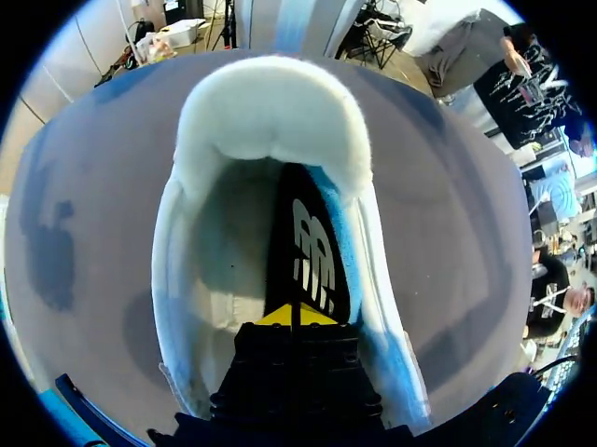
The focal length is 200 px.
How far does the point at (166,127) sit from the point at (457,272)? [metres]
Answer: 0.353 m
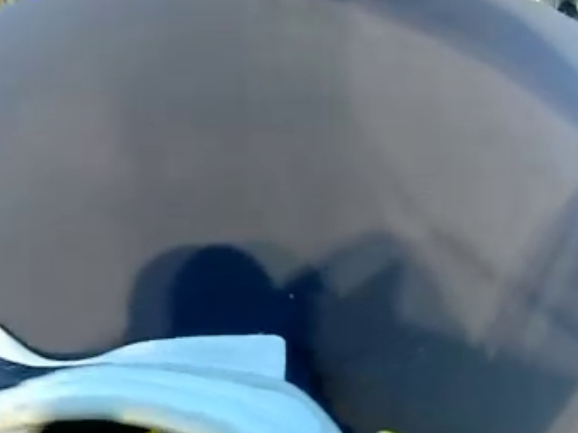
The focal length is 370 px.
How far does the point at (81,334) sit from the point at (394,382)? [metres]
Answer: 0.158 m
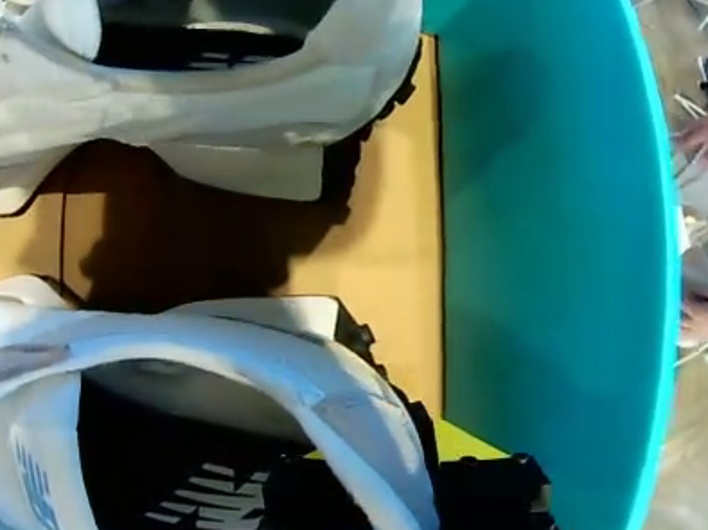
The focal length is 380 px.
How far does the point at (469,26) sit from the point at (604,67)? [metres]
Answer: 0.104 m
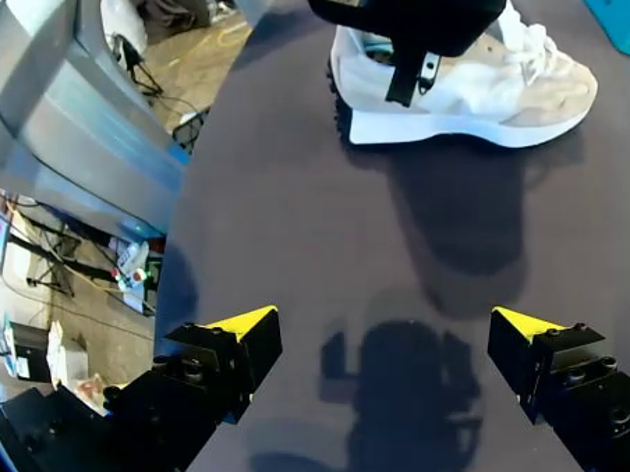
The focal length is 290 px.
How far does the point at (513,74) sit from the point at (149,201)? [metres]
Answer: 0.741 m
